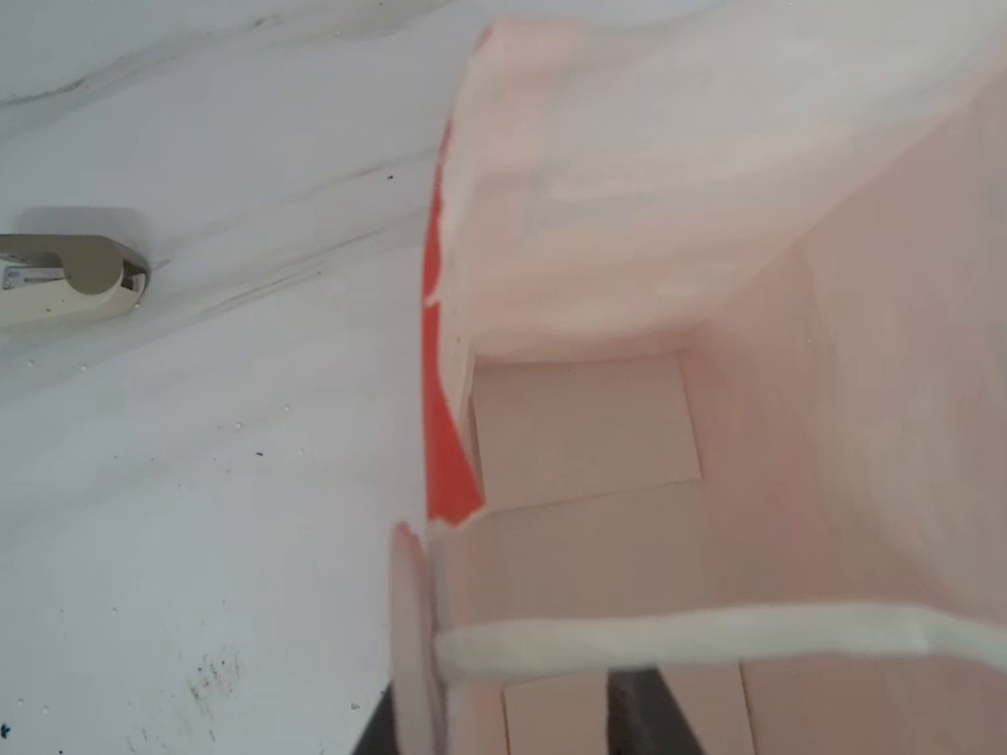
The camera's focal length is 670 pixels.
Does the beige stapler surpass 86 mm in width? No
